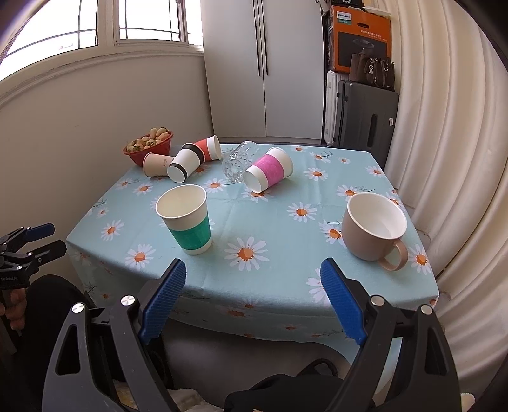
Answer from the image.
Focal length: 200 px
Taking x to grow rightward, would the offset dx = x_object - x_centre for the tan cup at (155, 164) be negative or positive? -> Negative
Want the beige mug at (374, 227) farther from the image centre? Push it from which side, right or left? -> Left
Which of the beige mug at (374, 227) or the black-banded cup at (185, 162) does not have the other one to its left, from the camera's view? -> The black-banded cup
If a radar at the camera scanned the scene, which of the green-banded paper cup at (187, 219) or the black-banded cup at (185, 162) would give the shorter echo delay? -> The green-banded paper cup
